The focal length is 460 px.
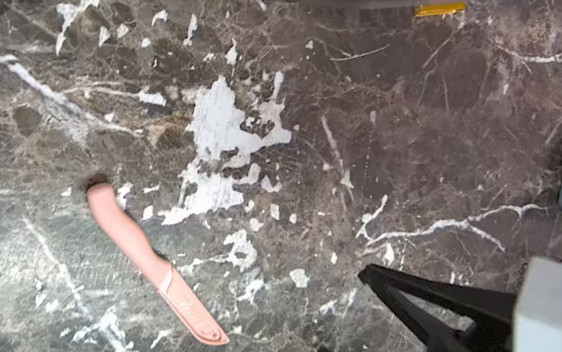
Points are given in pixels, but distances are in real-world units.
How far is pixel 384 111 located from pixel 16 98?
309mm

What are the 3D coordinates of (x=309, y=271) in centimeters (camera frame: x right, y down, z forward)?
(2.0, 7.4, 43.0)

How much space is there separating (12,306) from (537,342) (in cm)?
27.3

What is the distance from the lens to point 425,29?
17.21 inches

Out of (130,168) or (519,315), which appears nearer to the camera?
(519,315)

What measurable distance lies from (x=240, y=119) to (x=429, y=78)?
206mm

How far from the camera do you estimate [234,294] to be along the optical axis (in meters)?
0.386

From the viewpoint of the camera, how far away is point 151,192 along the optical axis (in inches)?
12.47

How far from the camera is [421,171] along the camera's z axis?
1.593ft

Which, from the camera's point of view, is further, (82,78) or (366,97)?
(366,97)

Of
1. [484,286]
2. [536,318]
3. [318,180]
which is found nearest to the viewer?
[536,318]

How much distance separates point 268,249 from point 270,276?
23 mm

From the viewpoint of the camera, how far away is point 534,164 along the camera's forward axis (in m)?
0.604

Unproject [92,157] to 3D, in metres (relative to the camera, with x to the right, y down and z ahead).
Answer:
(-0.123, -0.011, 0.284)

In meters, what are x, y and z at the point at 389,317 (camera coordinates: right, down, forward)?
(0.100, 0.127, 0.516)

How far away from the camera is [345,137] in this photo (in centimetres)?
41.3

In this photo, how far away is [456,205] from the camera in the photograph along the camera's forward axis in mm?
534

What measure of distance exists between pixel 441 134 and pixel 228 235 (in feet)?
0.801

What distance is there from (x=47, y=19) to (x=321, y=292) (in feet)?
1.047

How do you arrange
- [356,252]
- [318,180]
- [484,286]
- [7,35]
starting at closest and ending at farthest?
[7,35] → [318,180] → [356,252] → [484,286]

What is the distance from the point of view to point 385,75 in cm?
42.3

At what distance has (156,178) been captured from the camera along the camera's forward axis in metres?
0.316

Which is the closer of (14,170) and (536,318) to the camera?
(536,318)
